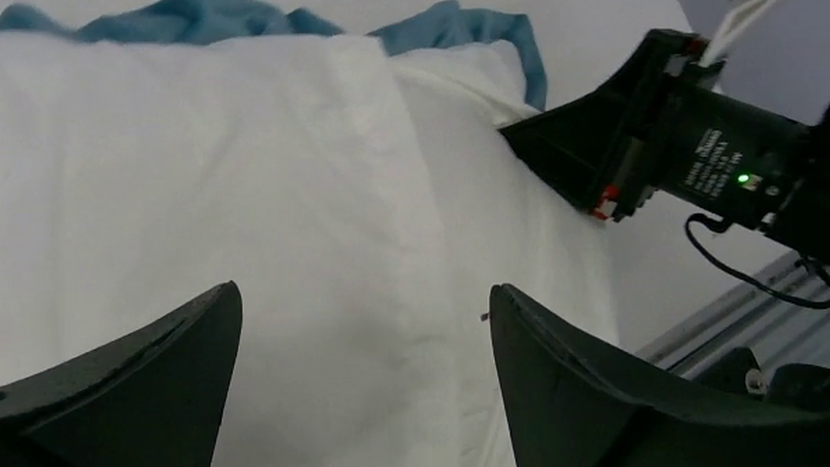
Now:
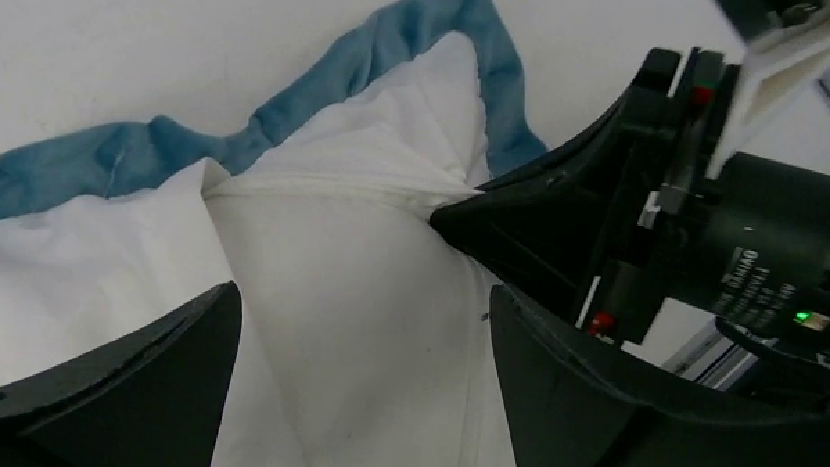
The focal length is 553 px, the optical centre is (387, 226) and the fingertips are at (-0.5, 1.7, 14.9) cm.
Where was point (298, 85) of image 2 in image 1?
[403, 24]
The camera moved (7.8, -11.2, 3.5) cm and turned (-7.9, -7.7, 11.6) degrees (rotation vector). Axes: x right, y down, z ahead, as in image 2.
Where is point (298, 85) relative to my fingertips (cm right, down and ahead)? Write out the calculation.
Match in image 1: (403, 24)
Lens distortion: small
Without the rotation = (403, 24) rotated by (7.9, 7.7, -11.6) degrees = (429, -76)
Shift in y = -76 - 85 = -161 px
Pixels from centre = -76 - 226 = -302 px
Depth = (focal length * move down - pixels from centre * move ahead) / shift = (553 * (-11.2) - (-302) * 3.5) / (-161) = (-6193.6 - (-1057)) / (-161) = -5136.6 / (-161) = 31.9 cm
Right of the camera = (x - centre x) * depth / focal length = (298 - 387) * 31.9 / 553 = -5.1 cm
Down from the camera = (y - centre y) * depth / focal length = (85 - 226) * 31.9 / 553 = -8.1 cm
Offset = (right, down, depth) - fingertips = (-5.1, -8.1, 31.9) - (-0.5, 1.7, 14.9) = (-4.6, -9.8, 17.0) cm
Would the fingertips close on that exact spot? no
